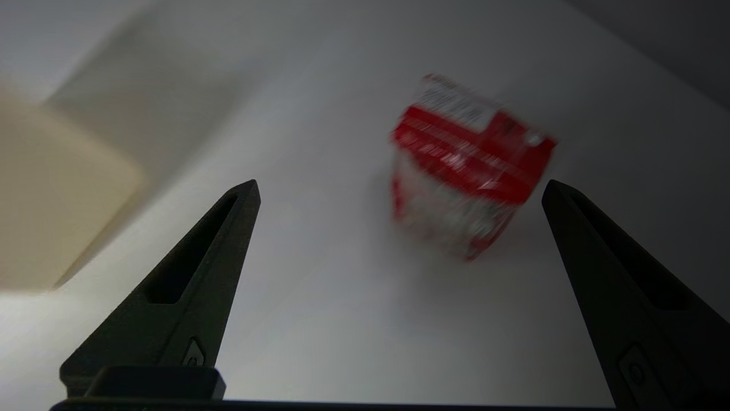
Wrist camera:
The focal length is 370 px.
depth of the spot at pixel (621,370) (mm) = 83
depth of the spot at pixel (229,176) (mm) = 293
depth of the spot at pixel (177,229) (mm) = 273
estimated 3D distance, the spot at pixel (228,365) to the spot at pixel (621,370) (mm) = 230
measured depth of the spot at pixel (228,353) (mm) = 255
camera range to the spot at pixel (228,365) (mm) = 252
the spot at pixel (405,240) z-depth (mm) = 285
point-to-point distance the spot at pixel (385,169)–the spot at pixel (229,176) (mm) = 126
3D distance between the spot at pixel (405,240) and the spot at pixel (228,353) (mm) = 154
